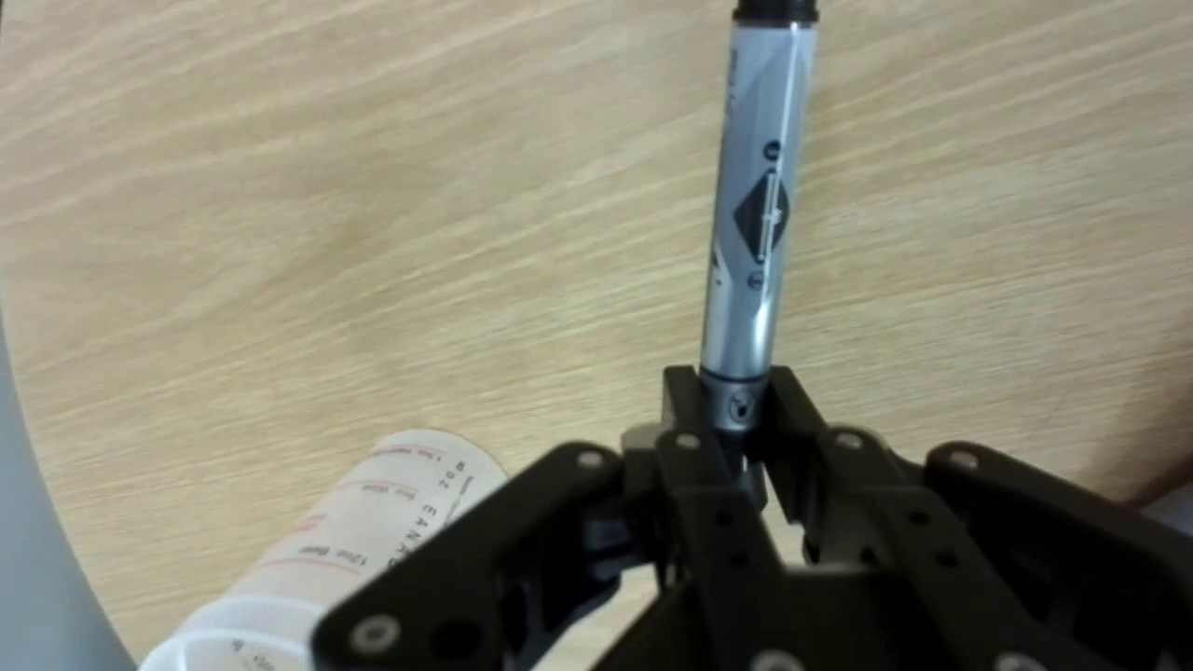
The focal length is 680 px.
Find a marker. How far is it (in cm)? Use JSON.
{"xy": [772, 43], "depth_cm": 12.6}
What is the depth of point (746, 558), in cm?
8.9
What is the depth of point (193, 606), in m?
0.360
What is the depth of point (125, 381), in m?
0.297
